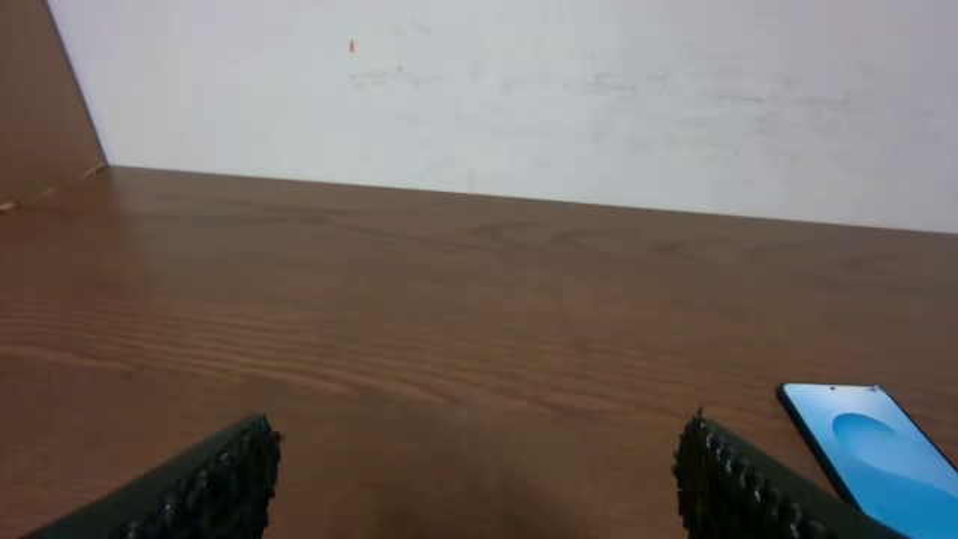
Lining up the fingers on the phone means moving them 0.240 m to the right and 0.159 m down.
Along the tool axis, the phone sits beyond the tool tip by 0.129 m.
